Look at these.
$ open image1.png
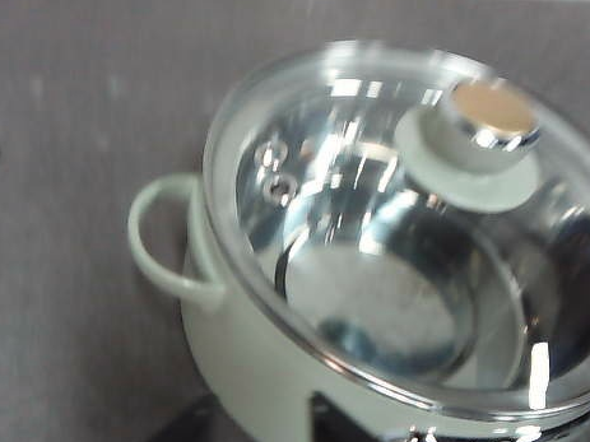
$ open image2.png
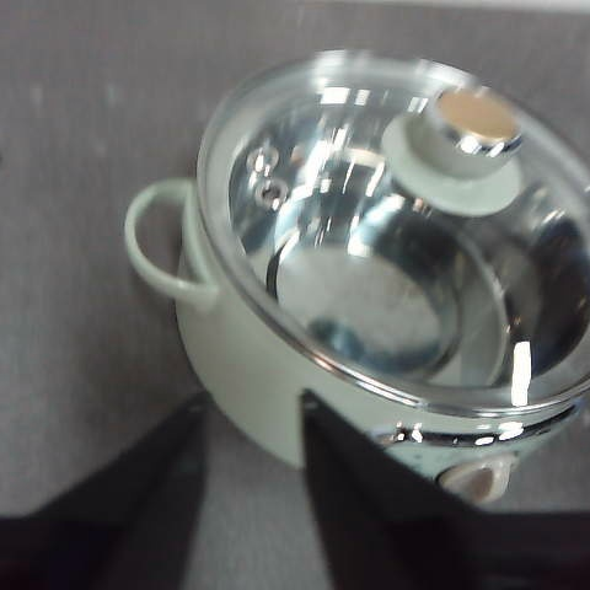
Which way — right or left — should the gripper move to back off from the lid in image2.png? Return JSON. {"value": "left"}
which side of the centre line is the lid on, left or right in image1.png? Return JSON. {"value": "right"}
